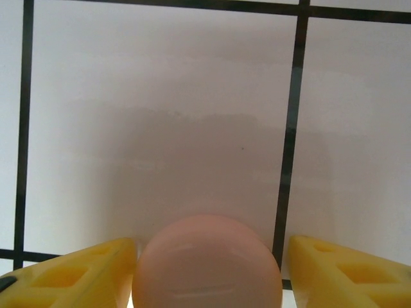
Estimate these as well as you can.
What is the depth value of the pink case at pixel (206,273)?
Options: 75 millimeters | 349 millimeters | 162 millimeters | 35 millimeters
75 millimeters
